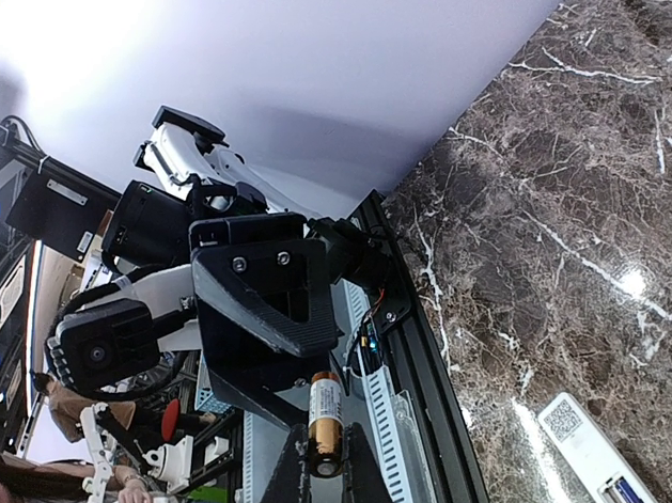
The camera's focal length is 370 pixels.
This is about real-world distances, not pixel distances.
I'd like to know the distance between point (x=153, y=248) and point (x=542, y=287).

357 millimeters

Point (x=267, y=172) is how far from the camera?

663 millimeters

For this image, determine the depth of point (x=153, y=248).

228 millimeters

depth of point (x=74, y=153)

571 millimeters

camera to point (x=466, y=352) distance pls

382 millimeters

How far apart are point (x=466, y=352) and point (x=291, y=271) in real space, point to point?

289 millimeters

